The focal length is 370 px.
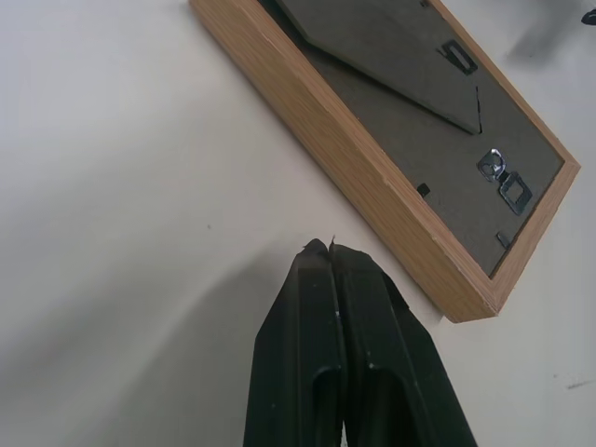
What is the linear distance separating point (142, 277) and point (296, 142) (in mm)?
75

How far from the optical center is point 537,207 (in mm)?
164

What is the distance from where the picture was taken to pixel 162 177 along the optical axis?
0.111 meters

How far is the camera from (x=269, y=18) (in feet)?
0.411

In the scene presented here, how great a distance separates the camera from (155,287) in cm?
9.7

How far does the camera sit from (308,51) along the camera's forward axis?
127mm

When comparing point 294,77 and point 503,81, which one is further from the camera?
point 503,81

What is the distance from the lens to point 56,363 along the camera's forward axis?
8.3 centimetres

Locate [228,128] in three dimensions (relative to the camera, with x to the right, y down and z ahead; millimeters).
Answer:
(-25, -34, 130)

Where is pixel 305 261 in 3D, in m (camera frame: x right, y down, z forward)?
(0.002, 0.008, 0.080)

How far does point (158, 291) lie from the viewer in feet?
0.320

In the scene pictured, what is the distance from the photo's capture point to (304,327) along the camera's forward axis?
0.202 ft

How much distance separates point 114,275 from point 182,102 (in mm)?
64

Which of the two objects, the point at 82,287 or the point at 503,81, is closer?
the point at 82,287

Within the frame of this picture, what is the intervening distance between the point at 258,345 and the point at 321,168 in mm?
90

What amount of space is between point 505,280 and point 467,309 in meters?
0.018

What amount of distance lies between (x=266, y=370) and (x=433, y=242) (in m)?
0.083

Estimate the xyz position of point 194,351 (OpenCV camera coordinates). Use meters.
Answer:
(-0.027, 0.033, 0.095)

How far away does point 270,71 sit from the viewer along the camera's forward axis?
0.417 ft

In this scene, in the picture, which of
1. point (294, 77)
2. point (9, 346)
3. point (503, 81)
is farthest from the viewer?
point (503, 81)

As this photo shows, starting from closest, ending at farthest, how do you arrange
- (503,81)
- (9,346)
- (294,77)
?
(9,346), (294,77), (503,81)

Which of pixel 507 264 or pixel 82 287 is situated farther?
pixel 507 264

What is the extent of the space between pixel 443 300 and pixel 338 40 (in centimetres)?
10.2
